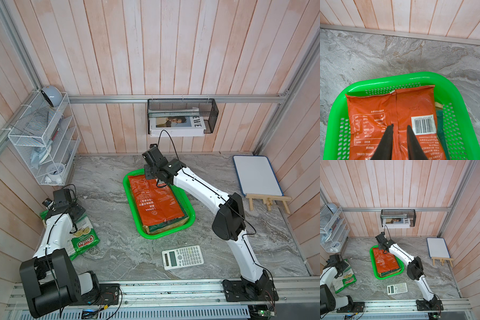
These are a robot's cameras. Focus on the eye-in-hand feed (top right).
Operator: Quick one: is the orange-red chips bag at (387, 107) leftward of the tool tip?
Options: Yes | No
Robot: Yes
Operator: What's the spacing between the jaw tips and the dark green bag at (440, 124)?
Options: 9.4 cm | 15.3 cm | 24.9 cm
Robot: 15.3 cm
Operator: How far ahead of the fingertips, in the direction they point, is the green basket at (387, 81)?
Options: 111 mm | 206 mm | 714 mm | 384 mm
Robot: 111 mm
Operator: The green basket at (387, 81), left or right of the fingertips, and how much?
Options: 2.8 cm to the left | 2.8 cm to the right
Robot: 2.8 cm to the left
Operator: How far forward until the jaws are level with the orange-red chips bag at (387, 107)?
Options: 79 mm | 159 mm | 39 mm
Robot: 79 mm
